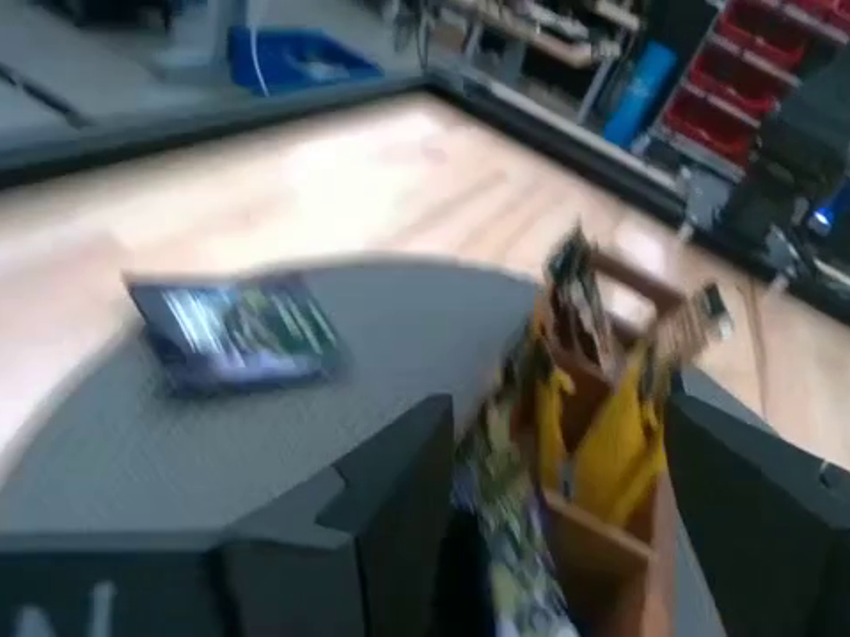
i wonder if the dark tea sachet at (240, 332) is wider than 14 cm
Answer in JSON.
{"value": false}
